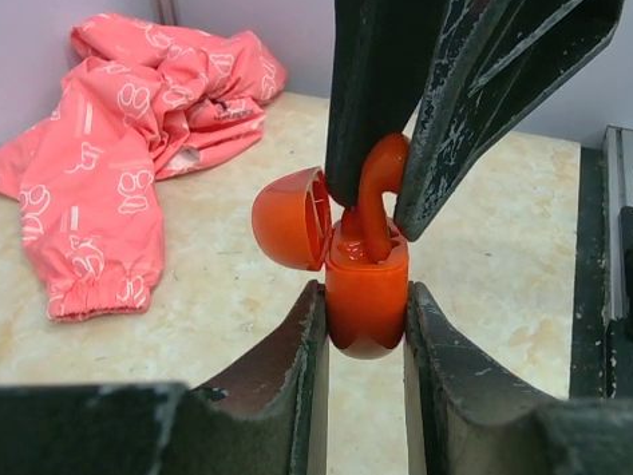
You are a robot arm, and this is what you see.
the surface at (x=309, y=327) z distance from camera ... 0.110 metres.
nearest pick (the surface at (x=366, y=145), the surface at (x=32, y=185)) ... The surface at (x=366, y=145).
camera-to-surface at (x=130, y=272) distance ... 0.480 metres.
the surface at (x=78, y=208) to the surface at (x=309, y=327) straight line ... 0.504 metres.
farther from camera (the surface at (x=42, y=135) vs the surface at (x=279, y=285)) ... The surface at (x=42, y=135).
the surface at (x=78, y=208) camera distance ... 0.551 metres.
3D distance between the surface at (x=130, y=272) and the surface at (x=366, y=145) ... 0.401 metres.
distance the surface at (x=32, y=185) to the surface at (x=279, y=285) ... 0.288 metres.
